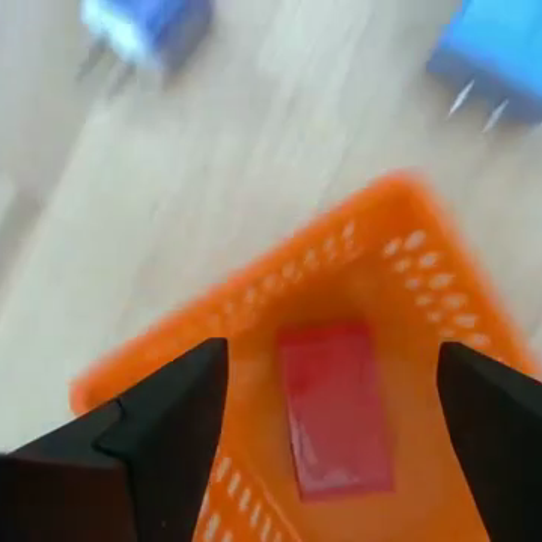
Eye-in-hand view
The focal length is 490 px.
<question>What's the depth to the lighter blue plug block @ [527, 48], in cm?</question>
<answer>Approximately 15.1cm</answer>
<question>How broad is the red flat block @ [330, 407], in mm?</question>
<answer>Approximately 32mm</answer>
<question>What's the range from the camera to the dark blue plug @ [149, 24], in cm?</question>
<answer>Approximately 15.5cm</answer>
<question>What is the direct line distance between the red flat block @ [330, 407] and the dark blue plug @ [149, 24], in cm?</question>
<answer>Approximately 13.9cm</answer>
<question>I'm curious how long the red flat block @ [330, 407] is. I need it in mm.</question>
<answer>Approximately 57mm</answer>
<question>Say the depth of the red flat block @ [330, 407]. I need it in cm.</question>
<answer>Approximately 16.6cm</answer>
